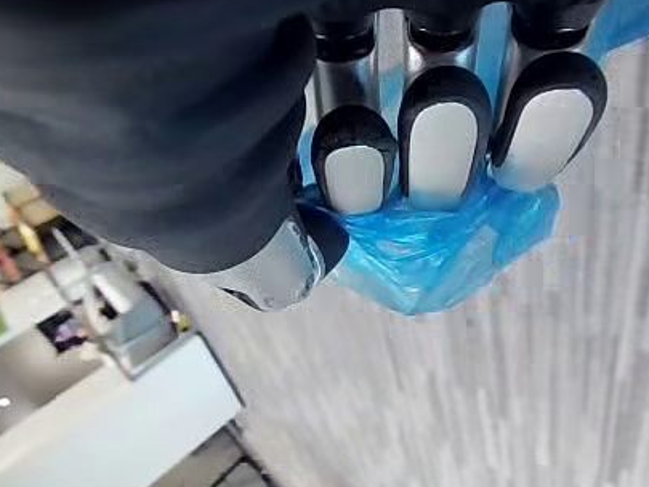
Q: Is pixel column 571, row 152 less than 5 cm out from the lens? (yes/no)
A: No.
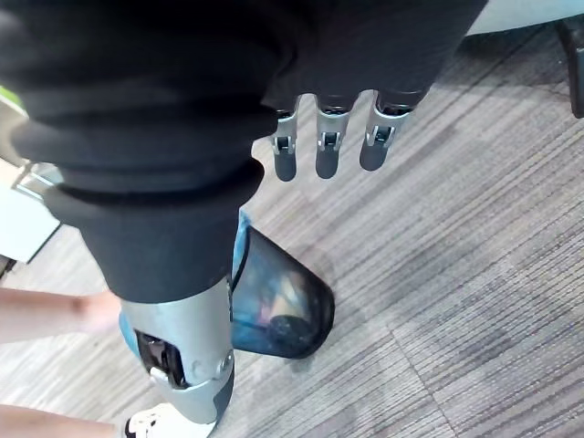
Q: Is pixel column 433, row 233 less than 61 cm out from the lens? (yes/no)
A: Yes.
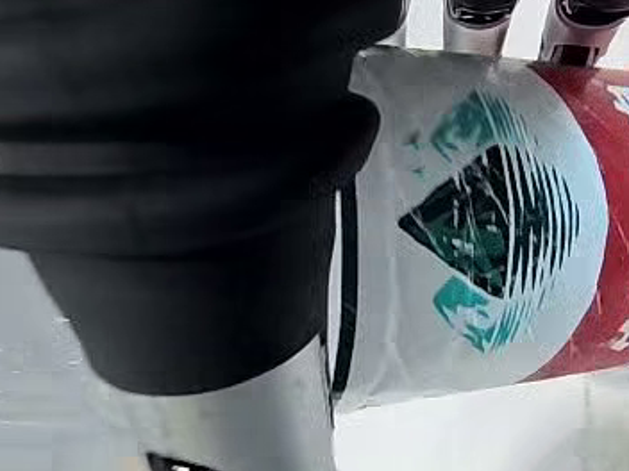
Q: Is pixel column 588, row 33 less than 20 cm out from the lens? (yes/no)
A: Yes.
